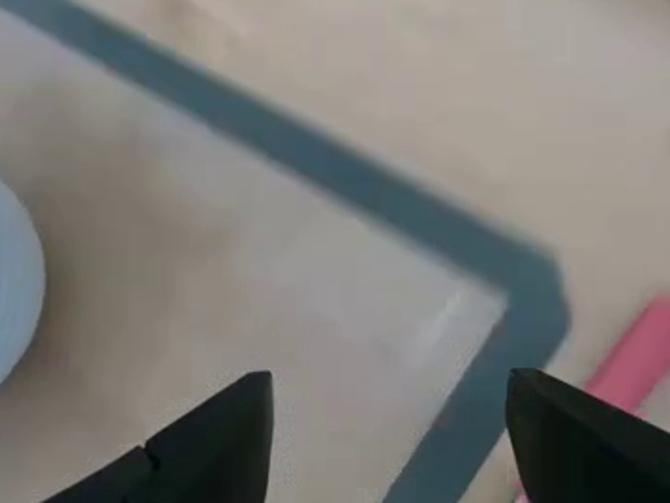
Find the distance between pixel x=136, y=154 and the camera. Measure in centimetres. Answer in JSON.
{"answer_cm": 32.5}

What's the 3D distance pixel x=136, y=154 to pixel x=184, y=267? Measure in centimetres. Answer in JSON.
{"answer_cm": 7.1}

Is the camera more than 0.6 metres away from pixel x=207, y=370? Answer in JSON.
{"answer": false}

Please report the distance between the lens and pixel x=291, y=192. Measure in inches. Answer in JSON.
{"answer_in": 11.5}

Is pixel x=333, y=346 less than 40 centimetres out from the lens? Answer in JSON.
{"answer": true}

